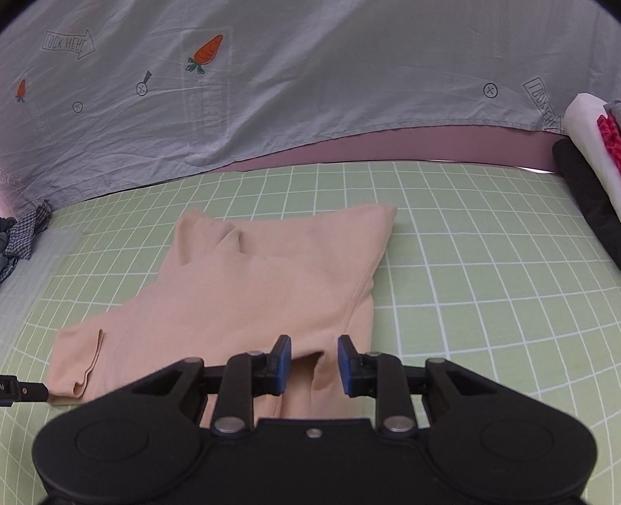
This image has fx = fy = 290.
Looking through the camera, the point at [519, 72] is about 297 millimetres away.
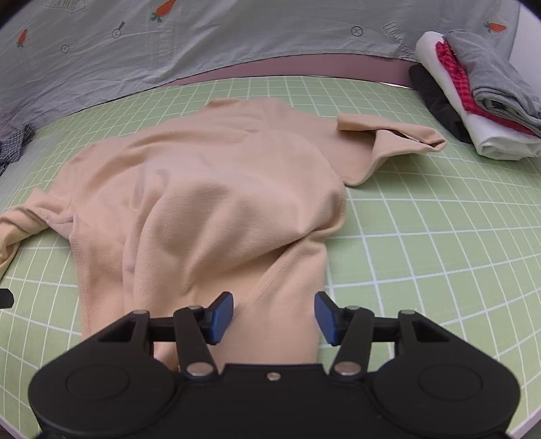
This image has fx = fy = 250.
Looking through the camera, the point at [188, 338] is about 69 millimetres away.
